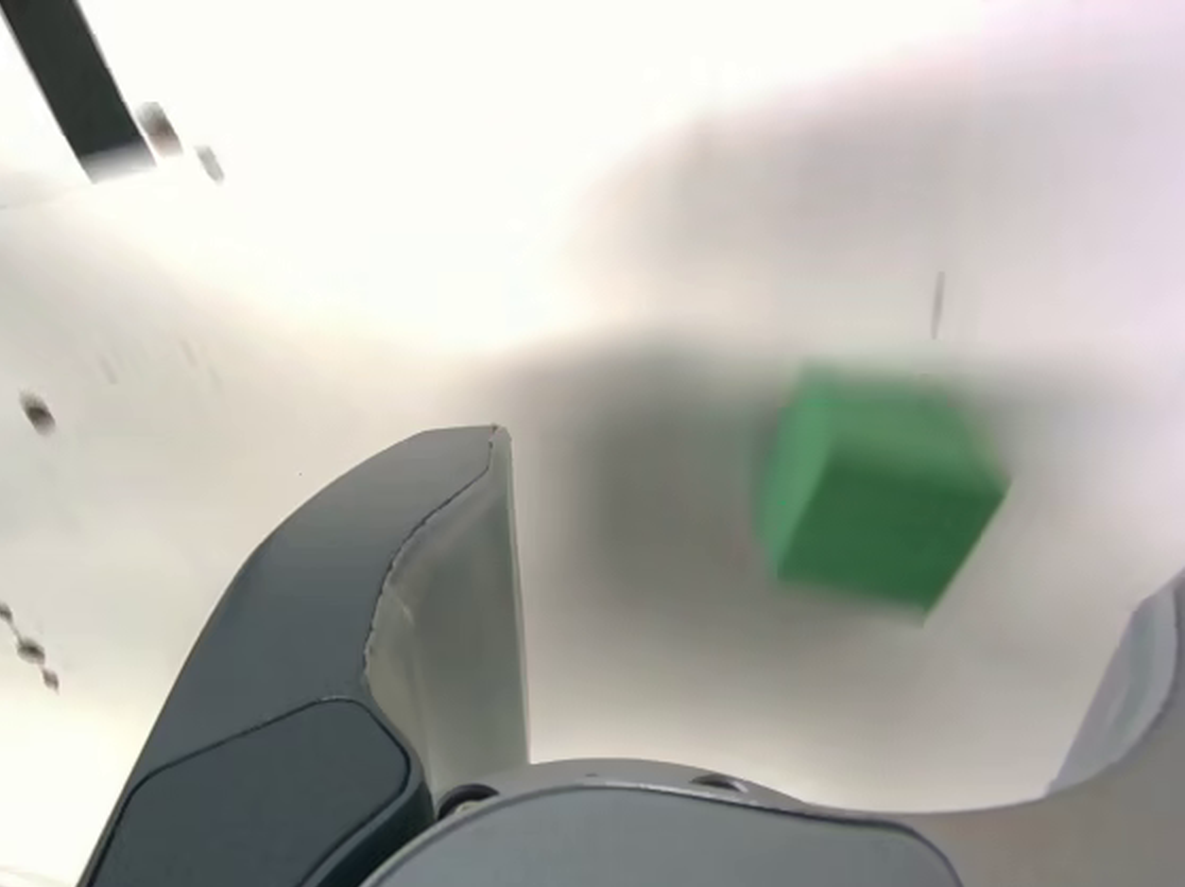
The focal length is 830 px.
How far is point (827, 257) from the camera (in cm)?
19.2
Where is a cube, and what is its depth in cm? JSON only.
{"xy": [880, 489], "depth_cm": 18.3}
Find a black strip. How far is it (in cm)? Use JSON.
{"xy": [92, 111], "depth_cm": 19.8}
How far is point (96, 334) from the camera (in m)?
0.235
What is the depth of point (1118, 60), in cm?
16.2
